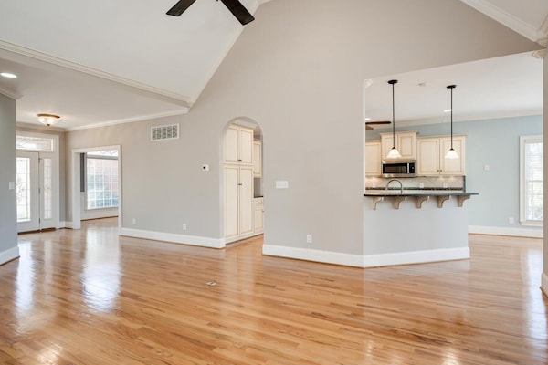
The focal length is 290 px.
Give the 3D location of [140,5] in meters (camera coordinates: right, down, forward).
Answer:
(-1.68, -2.23, 3.64)

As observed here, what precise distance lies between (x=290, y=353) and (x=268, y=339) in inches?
9.7

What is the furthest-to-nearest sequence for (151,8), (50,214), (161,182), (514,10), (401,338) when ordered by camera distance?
(50,214) → (161,182) → (151,8) → (514,10) → (401,338)

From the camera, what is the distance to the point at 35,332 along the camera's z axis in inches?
97.9

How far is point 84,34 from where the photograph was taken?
11.7 feet

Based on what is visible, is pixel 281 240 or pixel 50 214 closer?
pixel 281 240

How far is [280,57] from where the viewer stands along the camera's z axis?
467 cm

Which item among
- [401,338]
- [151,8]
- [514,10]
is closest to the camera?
[401,338]

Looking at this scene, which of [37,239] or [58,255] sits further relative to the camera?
[37,239]

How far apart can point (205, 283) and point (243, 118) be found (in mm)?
2855

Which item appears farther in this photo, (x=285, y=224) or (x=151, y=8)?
(x=285, y=224)

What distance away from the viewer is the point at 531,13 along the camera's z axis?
9.31ft

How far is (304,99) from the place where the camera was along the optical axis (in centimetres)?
448

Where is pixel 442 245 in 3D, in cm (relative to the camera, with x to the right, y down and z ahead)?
(257, 95, 440)

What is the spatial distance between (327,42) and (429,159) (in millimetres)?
4374

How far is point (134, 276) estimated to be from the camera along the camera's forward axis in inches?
153

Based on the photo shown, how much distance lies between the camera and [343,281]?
11.8ft

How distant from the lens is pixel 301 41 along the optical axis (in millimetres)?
4474

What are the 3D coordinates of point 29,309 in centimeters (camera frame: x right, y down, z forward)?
(-242, 127, 293)

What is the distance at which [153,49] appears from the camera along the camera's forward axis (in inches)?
169

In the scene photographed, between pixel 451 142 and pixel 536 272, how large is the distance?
367 centimetres

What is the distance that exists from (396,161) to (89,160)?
9714mm

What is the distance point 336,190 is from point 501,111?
501cm
